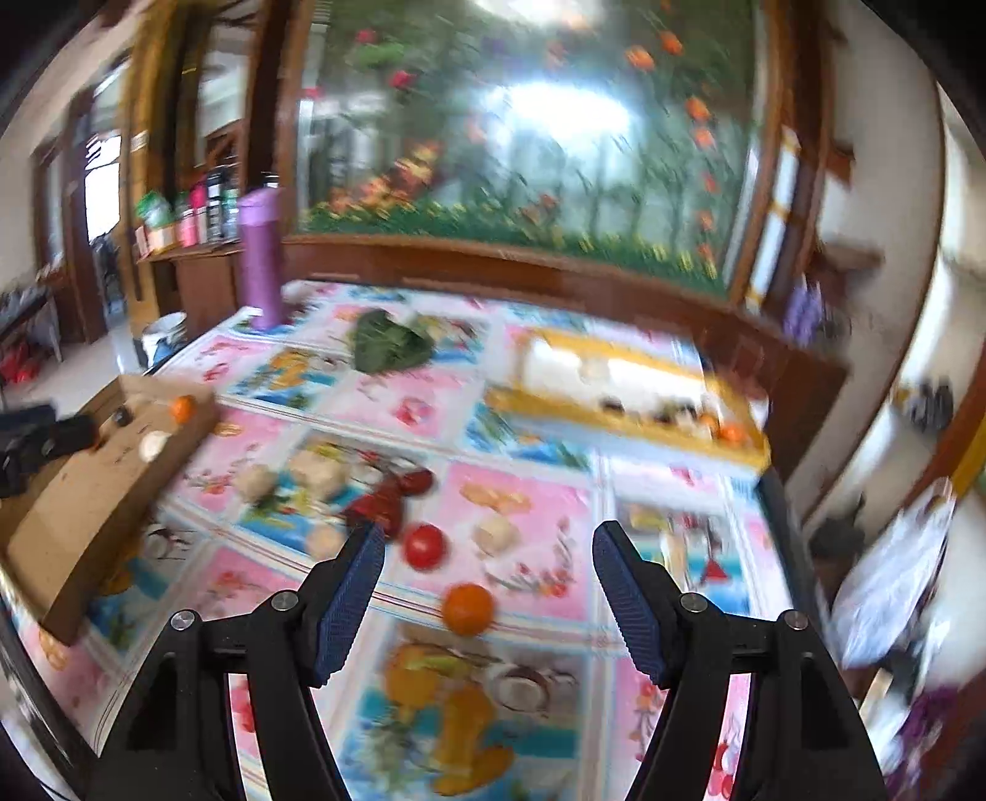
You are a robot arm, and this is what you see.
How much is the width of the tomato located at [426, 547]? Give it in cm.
3.1 cm
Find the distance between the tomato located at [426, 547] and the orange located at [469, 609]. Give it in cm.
5.1 cm
